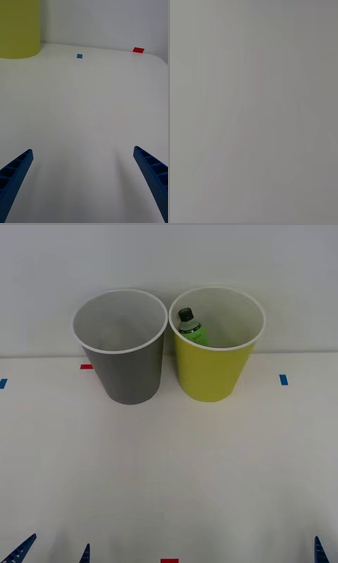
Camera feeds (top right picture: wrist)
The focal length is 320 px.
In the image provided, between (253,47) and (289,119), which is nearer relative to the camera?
(289,119)

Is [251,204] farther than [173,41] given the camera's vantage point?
No

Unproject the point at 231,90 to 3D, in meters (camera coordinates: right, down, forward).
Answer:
(-0.018, -0.017, 0.273)

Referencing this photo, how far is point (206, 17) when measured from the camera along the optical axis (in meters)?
0.378

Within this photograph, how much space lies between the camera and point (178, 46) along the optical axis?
1.100 feet

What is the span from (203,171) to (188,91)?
3.59 inches

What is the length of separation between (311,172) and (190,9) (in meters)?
0.278

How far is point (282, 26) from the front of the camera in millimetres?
351

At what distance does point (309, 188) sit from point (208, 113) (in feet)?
0.342

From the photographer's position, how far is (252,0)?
405 mm

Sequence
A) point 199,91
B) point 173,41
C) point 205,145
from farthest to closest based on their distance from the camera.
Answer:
1. point 173,41
2. point 199,91
3. point 205,145

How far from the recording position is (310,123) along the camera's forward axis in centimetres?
23.5

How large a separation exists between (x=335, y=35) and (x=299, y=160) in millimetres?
172

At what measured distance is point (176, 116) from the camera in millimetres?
253

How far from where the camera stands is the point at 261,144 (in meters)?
0.222

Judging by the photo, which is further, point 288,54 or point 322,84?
point 288,54

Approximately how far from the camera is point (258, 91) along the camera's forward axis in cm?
26.9

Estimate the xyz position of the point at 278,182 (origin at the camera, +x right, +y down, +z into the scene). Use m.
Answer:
(0.015, 0.045, 0.196)

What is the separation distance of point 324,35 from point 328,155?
163mm

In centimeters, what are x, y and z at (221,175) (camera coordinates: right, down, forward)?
(-2.1, 4.2, 20.4)

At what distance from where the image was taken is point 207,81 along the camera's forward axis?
0.936ft

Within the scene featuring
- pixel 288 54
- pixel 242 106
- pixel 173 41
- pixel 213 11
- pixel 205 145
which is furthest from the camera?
pixel 213 11

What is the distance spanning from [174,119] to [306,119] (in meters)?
0.101
